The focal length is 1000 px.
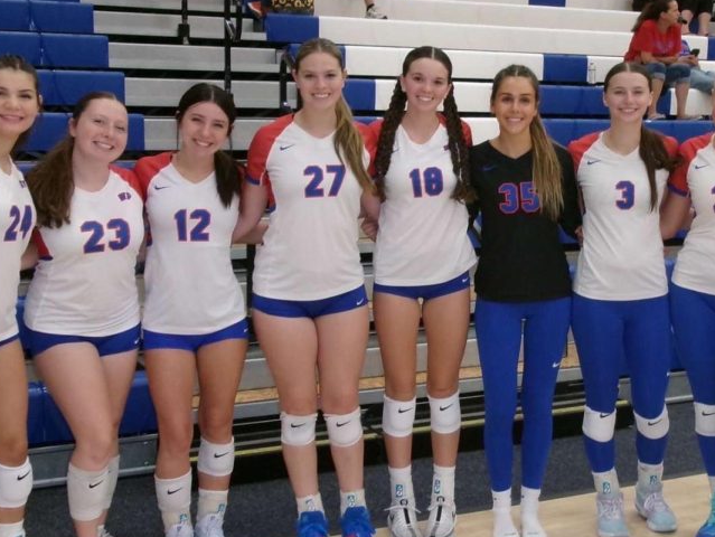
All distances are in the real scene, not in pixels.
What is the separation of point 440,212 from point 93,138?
972 mm

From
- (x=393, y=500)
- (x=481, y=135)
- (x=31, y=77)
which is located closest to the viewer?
(x=31, y=77)

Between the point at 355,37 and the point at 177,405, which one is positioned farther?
the point at 355,37

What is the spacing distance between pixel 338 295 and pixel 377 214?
0.29m

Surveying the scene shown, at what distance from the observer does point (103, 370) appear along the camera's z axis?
2767 millimetres

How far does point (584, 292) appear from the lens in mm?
2938

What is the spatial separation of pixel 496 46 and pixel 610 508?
4.88 m

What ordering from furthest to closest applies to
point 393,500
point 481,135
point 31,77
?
point 481,135 → point 393,500 → point 31,77

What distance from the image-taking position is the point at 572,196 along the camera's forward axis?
2976 millimetres

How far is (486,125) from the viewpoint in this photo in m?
6.10

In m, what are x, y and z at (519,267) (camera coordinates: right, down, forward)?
(0.48, 0.00, 2.90)

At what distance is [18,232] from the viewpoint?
262cm

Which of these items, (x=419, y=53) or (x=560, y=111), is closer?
(x=419, y=53)

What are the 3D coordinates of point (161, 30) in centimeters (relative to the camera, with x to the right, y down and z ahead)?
(-124, -151, 652)

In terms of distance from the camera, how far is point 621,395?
442cm

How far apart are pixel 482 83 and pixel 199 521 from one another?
14.5ft

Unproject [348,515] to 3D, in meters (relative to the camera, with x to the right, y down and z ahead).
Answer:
(-0.03, 0.75, 3.05)

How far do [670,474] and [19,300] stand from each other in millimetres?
2705

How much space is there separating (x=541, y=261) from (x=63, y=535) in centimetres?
173

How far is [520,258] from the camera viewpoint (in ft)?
9.50

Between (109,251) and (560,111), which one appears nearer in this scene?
(109,251)

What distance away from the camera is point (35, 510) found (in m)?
3.43

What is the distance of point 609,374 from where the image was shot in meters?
2.97
